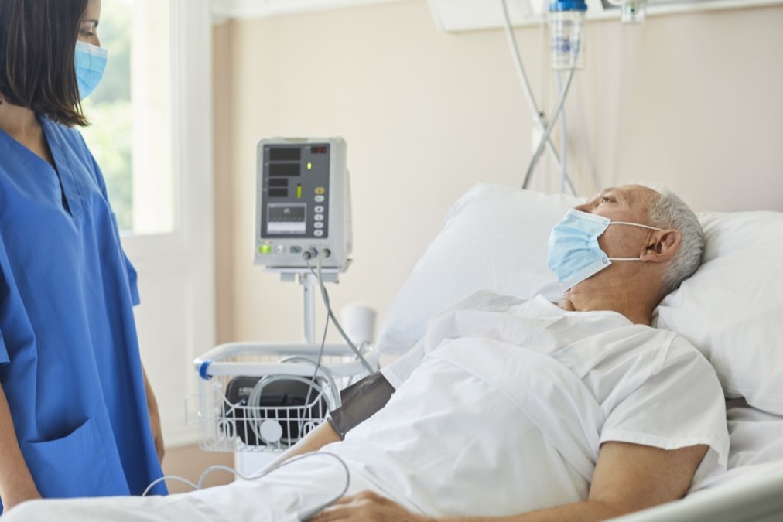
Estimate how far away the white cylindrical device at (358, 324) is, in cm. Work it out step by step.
Edges: (358, 302), (358, 346)
True size: about 10.7 cm
Apparent size = 346 - 302 = 44 px
Focal length: about 960 px
Distance from the camera = focal length * true size / apparent size = 960 * 10.7 / 44 = 233.5 cm
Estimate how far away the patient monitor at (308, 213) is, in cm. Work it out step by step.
Edges: (302, 138), (302, 272)
True size: about 30.4 cm
Apparent size = 272 - 138 = 134 px
Distance from the camera = focal length * true size / apparent size = 960 * 30.4 / 134 = 217.8 cm
